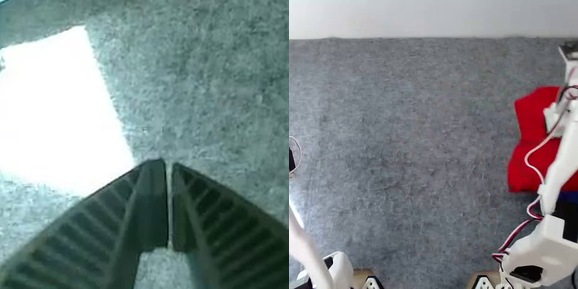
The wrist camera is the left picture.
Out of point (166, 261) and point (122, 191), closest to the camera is point (122, 191).
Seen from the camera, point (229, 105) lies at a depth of 26 centimeters.
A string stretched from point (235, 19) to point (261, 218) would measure 16 centimeters.
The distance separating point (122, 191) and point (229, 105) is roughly 15 centimeters.
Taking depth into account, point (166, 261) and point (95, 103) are 8 centimeters apart.
